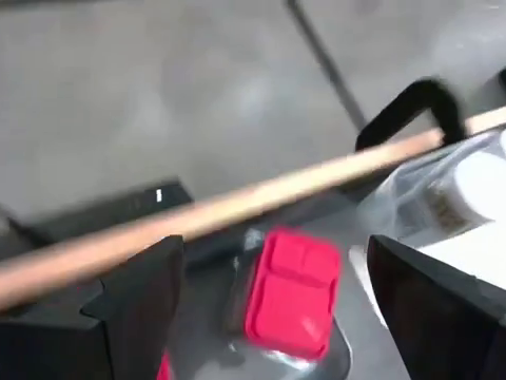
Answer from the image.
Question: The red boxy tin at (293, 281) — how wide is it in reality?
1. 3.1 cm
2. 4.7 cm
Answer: 2. 4.7 cm

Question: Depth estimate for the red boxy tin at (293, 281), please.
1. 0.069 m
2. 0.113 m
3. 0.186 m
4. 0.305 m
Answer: 3. 0.186 m

